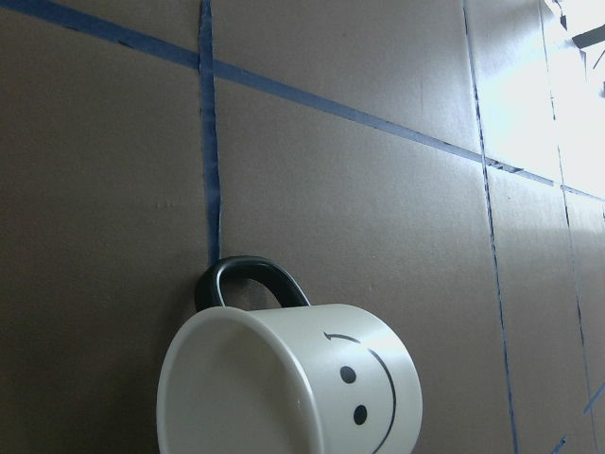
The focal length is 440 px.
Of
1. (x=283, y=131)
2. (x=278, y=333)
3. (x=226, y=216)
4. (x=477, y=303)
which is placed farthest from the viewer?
(x=477, y=303)

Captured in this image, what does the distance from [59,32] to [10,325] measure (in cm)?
12.3

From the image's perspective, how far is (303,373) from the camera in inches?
5.89

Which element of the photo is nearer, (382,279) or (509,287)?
(382,279)

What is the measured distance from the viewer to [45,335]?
0.170 meters

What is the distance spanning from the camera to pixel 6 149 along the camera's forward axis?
6.61 inches

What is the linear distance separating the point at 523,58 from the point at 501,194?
0.973ft

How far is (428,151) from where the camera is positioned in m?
0.426

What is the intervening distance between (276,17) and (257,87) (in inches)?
2.28

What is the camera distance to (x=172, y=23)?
23.0 centimetres

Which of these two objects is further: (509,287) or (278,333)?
(509,287)

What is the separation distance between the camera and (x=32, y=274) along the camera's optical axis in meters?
0.170

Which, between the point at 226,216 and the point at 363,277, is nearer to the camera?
the point at 226,216

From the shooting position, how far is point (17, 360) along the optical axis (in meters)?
0.162

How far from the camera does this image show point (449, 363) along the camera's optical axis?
0.408 meters

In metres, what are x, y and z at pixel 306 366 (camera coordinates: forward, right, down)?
(0.152, 0.001, 0.047)

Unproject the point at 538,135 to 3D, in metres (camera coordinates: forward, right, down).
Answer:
(0.729, 0.391, -0.156)

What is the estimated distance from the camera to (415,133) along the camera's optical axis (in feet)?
1.350

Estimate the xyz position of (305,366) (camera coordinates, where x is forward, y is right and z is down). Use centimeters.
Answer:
(15.2, 0.1, 4.7)

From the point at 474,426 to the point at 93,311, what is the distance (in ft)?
1.273

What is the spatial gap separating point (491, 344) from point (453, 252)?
12.6cm

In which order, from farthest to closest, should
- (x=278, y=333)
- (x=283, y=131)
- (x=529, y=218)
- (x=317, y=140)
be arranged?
1. (x=529, y=218)
2. (x=317, y=140)
3. (x=283, y=131)
4. (x=278, y=333)

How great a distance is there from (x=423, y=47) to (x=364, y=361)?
374mm
